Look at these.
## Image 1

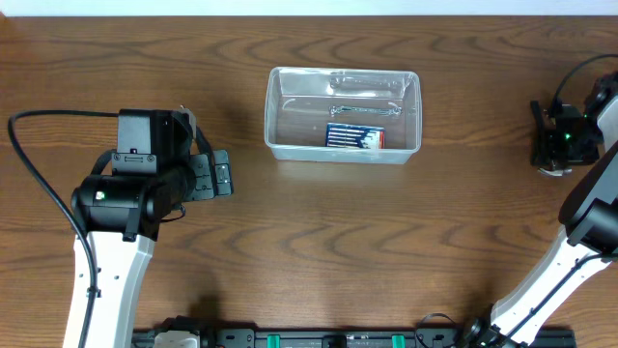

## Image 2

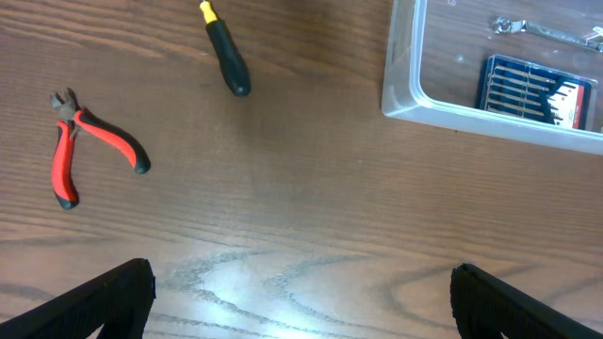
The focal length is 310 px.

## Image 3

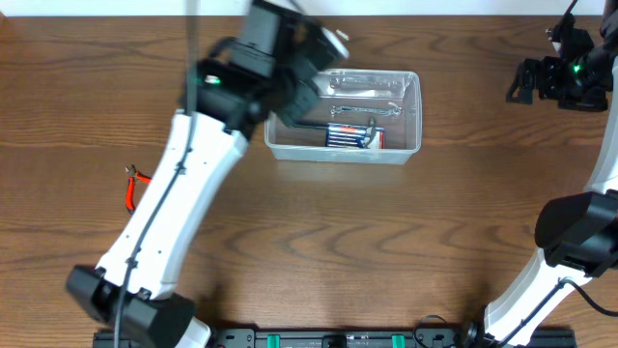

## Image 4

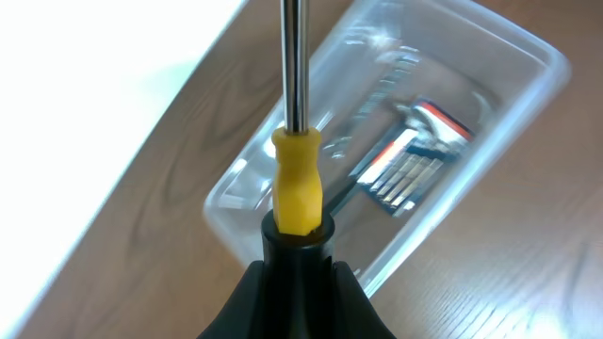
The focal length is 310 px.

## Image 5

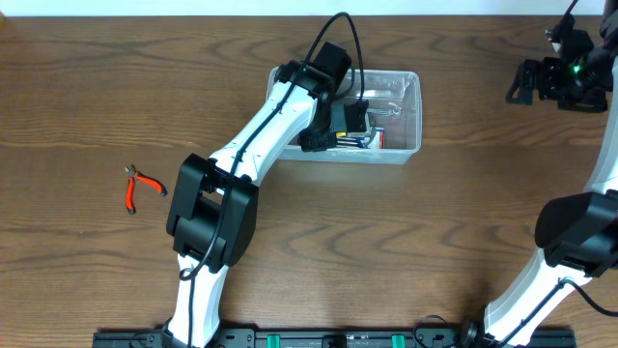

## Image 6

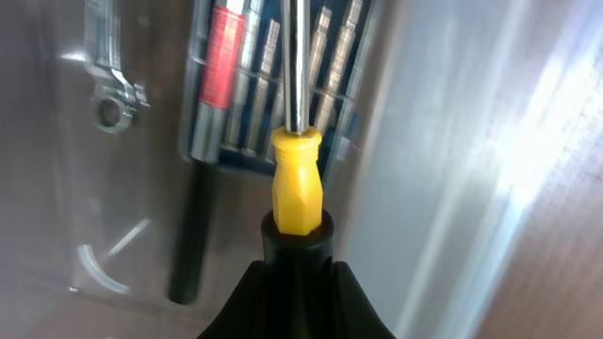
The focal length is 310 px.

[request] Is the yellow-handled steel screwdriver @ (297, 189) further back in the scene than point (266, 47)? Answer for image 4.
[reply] No.
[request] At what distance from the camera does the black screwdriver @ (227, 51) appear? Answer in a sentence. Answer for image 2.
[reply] It's roughly 0.299 metres from the lens.
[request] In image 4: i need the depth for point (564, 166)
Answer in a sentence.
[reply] I'd say 0.313 metres.
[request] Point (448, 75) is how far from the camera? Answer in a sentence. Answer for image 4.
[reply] It's roughly 0.362 metres from the lens.
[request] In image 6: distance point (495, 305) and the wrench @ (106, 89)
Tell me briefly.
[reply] Around 0.241 metres.
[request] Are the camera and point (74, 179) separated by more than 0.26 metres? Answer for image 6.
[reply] No.
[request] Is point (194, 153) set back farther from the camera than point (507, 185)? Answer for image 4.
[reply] Yes.
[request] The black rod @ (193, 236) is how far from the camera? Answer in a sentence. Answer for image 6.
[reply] Its depth is about 0.171 metres.
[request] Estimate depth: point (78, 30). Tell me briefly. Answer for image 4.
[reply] Maybe 0.318 metres.
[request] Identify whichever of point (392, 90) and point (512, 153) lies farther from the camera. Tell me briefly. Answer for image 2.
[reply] Farther: point (512, 153)
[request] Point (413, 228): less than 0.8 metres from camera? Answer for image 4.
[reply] Yes.
